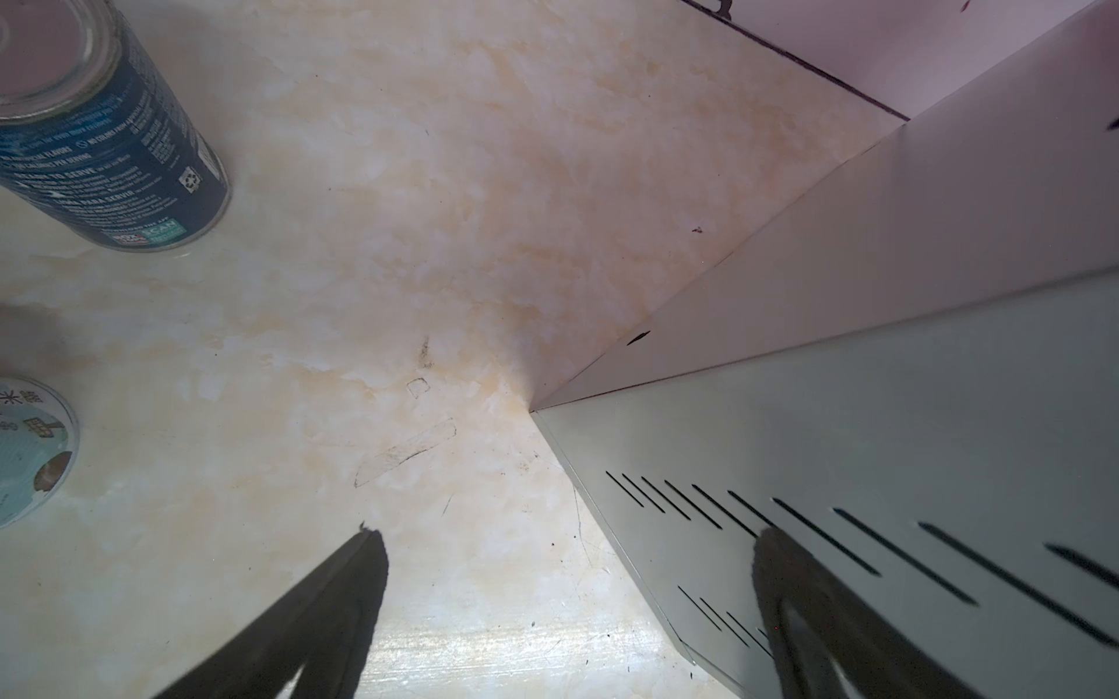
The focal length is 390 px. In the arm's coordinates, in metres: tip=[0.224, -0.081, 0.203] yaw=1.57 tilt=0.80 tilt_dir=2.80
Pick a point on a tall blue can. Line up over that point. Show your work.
Tall blue can: at (102, 138)
Spot straight below the gripper: (470, 490)
Error right in the image ≈ -0.176 m
Error up in the image ≈ 0.147 m
Image right, in the arm's axes = (cos(yaw), sin(yaw)) = (cos(1.57), sin(1.57)) = (0.001, 1.000)
Image up, in the arm's axes = (-sin(yaw), cos(yaw)) = (-1.000, 0.001)
Move = error right * image right + error up * image up = -0.176 * (0.001, 1.000) + 0.147 * (-1.000, 0.001) = (-0.147, -0.176) m
Goal = tip + move = (0.224, -0.081) + (-0.147, -0.176) = (0.077, -0.257) m
Length of the move = sqrt((-0.147)^2 + (-0.176)^2) = 0.229 m
Lined up already (within 0.02 m)? 0.229 >= 0.02, so no
